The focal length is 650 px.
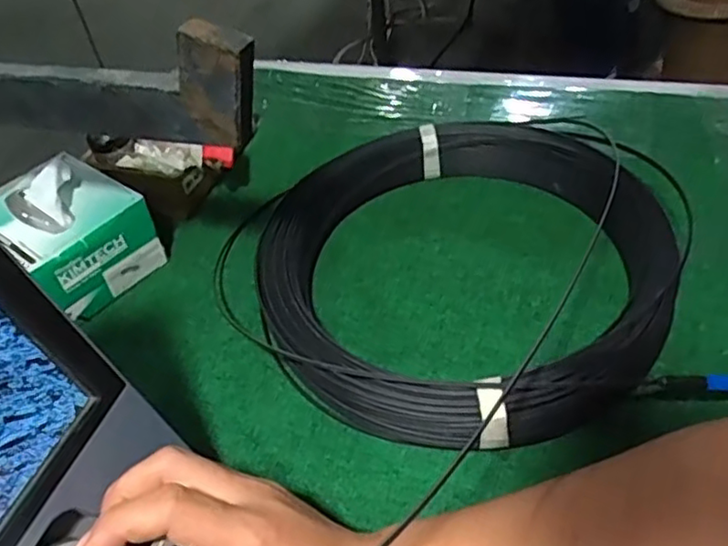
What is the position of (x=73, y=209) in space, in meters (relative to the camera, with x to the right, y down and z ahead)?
(-0.234, -0.051, 0.524)

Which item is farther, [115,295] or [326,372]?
[115,295]

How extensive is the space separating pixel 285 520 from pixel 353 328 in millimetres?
208

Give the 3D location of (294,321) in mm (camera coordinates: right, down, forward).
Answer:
(-49, 34, 454)

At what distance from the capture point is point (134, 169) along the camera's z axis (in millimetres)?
587

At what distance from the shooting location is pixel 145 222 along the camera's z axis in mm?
539

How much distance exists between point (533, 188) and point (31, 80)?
408mm

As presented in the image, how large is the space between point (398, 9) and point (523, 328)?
1.942 m

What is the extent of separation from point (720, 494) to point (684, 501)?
0.053 feet

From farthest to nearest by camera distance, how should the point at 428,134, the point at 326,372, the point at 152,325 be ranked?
the point at 428,134 > the point at 152,325 > the point at 326,372

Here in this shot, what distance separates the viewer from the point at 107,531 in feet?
0.928

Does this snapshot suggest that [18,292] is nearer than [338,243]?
Yes

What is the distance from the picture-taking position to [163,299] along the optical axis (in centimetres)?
54.4

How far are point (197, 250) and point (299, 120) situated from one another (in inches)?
8.16

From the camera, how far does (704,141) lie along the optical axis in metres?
0.605

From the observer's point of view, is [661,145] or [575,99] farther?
[575,99]

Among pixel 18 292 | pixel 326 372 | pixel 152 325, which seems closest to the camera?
pixel 18 292

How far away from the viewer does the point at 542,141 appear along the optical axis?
1.819 feet

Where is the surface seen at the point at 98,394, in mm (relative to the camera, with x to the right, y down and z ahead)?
(-134, 61, 329)

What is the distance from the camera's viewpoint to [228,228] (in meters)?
0.596

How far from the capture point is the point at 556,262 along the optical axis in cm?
52.7

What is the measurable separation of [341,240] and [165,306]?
0.157 meters

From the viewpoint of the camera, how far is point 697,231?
52.5 centimetres
